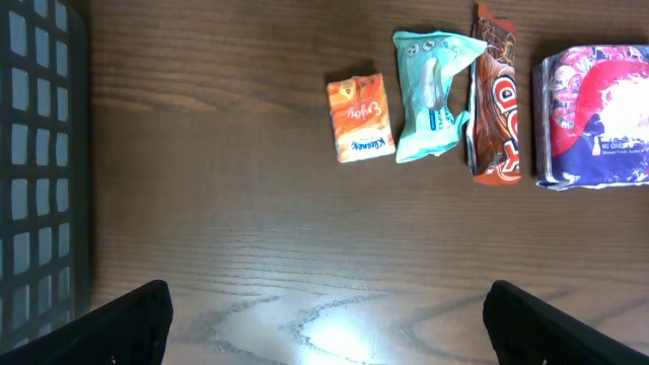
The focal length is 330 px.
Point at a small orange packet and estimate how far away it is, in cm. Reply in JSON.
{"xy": [357, 94], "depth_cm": 29.5}
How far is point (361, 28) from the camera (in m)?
0.32
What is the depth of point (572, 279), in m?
0.34
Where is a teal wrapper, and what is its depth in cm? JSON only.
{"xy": [436, 54], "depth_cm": 28.5}
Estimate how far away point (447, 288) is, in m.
0.33
